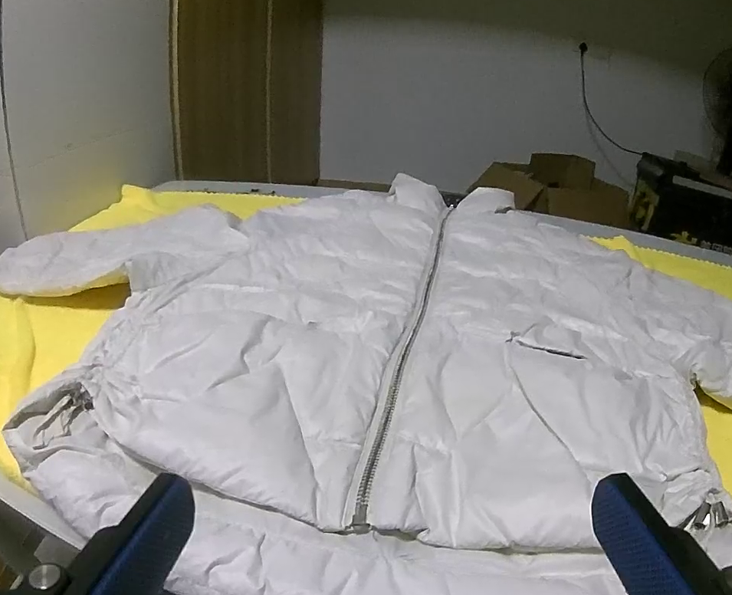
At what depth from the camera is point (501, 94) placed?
1835 millimetres

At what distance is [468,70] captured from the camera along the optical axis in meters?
1.829

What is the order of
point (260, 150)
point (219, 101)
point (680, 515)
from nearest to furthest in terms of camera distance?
point (680, 515) < point (219, 101) < point (260, 150)

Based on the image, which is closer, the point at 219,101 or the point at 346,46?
the point at 219,101

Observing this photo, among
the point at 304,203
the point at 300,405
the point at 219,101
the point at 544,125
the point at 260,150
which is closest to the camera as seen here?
the point at 300,405

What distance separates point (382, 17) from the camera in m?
1.812

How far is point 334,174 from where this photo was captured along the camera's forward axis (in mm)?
2228

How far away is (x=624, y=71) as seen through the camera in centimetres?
161.6

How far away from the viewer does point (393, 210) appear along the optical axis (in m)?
0.709

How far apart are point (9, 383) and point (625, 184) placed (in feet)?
7.125

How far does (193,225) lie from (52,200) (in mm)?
343

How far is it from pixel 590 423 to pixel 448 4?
6.440 ft

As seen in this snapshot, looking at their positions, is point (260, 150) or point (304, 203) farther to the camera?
point (260, 150)

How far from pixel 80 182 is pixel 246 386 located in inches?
28.09

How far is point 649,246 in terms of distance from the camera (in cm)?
75.3

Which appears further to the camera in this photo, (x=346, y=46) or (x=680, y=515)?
(x=346, y=46)

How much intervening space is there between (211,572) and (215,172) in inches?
49.67

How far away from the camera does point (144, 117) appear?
945mm

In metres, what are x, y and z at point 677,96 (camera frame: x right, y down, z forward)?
(1.308, -0.904, 1.577)

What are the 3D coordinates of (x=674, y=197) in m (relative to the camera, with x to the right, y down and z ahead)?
(1.098, -0.388, 1.413)

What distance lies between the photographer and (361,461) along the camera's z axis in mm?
290

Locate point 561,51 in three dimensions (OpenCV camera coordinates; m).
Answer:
(0.792, -1.052, 1.669)

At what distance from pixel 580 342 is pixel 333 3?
6.581 ft
